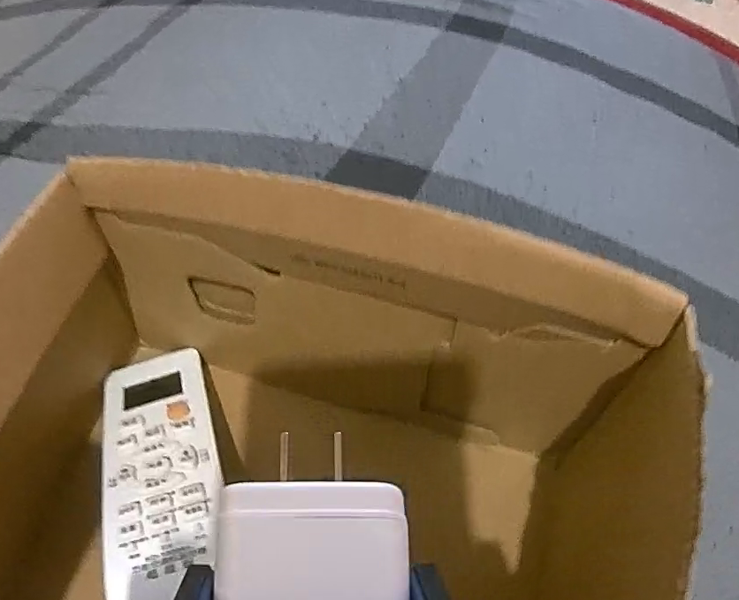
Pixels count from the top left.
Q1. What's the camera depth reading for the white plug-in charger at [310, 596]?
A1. Close to 0.094 m.

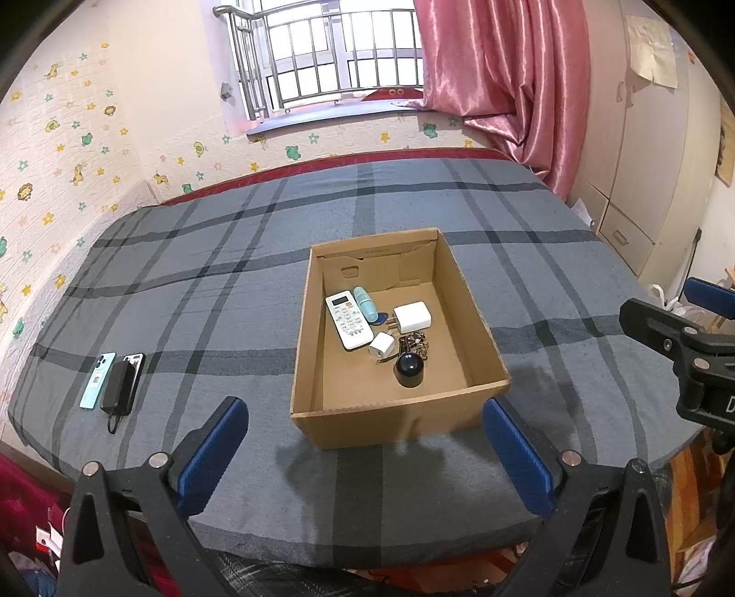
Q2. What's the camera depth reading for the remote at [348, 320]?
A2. Close to 0.452 m.

